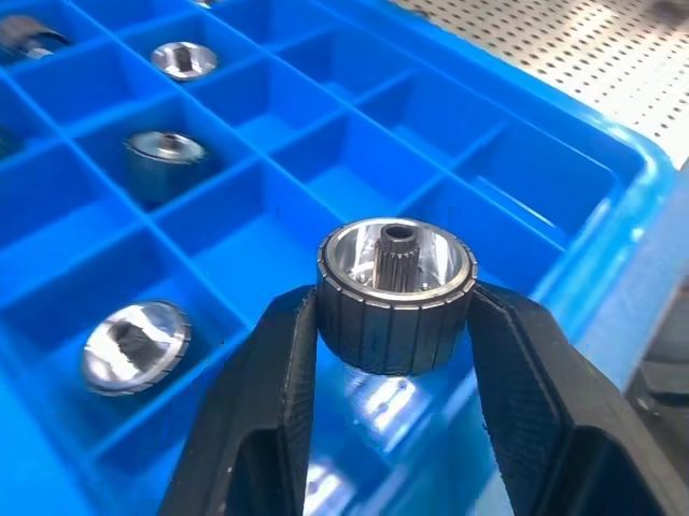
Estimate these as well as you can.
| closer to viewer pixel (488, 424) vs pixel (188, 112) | pixel (488, 424) |
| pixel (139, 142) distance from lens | 0.185 m |
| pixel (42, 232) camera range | 0.183 m |
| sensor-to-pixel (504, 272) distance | 0.181 m |
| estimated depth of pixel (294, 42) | 0.228 m |
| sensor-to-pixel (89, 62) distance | 0.209 m |
